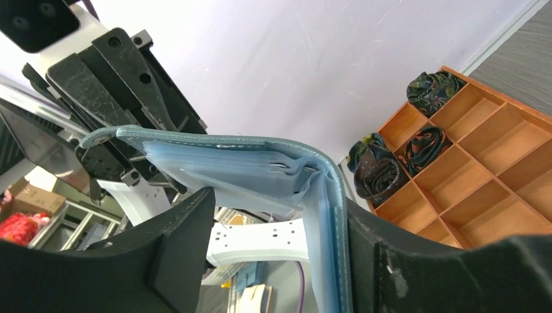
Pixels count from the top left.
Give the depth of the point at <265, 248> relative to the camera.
It's roughly 43.7 cm from the lens.

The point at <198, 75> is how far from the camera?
60.3 cm.

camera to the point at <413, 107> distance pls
Somewhere near 55.0 cm.

